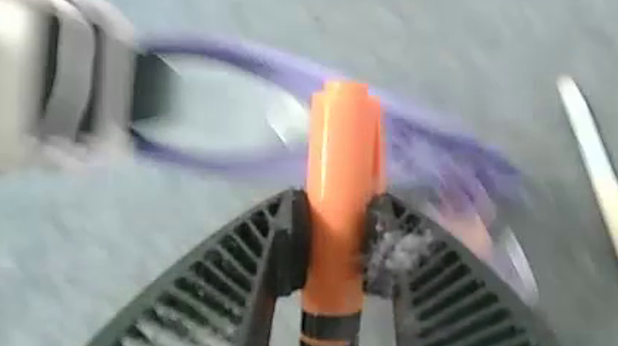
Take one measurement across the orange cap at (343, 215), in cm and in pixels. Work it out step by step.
Actual size ≈ 4.5 cm
Edges: (341, 315), (347, 83)
Apparent size = sqrt((347 - 341)^2 + (315 - 83)^2) = 232 px
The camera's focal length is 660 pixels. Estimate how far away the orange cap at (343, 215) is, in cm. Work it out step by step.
Depth = focal length * actual size / apparent size = 660 * 4.5 / 232 = 12.8 cm
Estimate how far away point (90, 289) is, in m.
0.41
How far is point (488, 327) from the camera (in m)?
0.10
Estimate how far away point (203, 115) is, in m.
0.47
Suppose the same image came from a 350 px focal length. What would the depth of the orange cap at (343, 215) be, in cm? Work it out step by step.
Depth = focal length * actual size / apparent size = 350 * 4.5 / 232 = 6.8 cm
